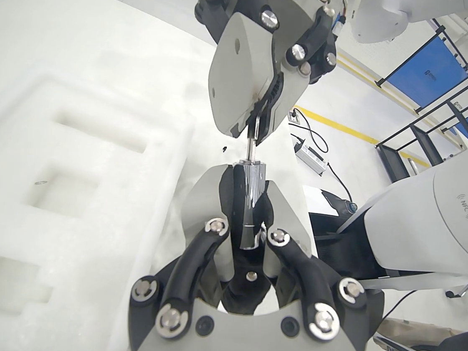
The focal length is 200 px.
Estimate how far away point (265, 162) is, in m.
0.41
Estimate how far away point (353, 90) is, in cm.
265.6
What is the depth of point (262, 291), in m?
0.12
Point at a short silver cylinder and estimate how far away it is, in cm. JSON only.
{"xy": [254, 171], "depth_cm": 11.1}
